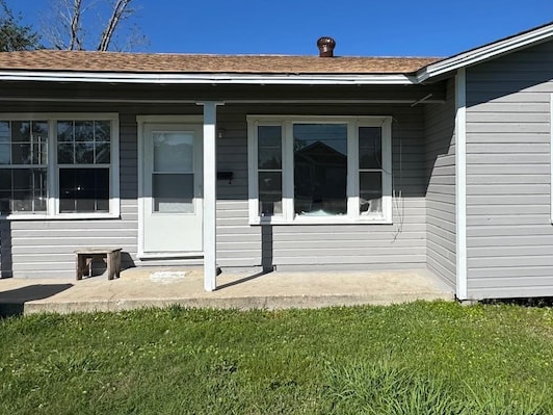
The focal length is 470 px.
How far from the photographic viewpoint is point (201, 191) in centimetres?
730

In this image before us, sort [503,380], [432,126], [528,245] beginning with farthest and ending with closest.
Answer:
[432,126]
[528,245]
[503,380]

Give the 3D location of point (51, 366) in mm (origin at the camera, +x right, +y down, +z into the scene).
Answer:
(-1832, 1304, 4420)

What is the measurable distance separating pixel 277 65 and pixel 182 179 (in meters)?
2.23

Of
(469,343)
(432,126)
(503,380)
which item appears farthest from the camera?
(432,126)

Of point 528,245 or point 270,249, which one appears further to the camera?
point 270,249

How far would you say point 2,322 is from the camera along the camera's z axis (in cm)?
570

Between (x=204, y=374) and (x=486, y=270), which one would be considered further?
(x=486, y=270)

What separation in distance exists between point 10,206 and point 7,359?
3.50 m

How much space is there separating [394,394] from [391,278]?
10.6 ft

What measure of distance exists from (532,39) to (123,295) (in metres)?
5.70

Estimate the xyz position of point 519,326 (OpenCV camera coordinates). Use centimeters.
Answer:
(262, 127, 490)

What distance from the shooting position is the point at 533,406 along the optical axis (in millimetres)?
3115

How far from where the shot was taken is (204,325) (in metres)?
5.33

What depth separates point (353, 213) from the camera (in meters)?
7.01

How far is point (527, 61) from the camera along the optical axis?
5.22 metres

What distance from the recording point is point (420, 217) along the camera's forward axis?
697 centimetres

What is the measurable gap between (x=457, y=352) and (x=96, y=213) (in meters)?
5.47

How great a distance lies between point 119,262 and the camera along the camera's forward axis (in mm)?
7202

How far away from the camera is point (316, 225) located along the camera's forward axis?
705cm

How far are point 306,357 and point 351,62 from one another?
4.72 m

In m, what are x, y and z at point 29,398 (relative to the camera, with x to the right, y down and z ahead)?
(-1.73, 1.35, 3.84)

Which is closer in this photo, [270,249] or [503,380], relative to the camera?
[503,380]
